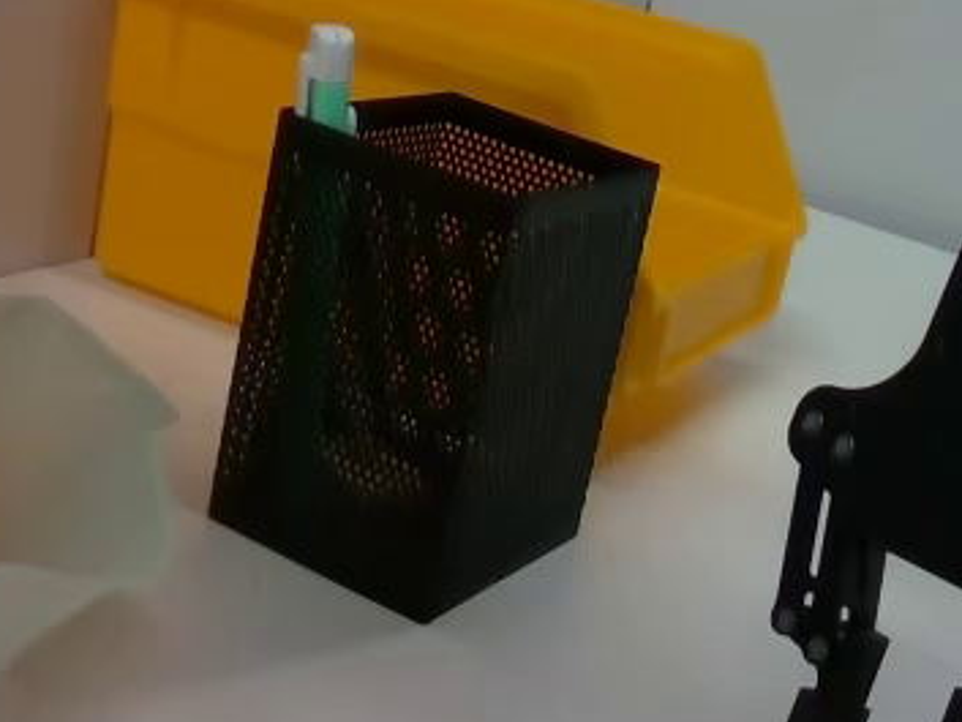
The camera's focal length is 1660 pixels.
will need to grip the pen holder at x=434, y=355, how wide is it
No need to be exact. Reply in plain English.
Close to 0.10 meters.
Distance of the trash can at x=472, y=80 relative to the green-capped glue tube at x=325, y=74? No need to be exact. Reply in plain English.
About 0.09 meters apart.
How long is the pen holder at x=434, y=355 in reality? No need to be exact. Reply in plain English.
Probably 0.14 meters.
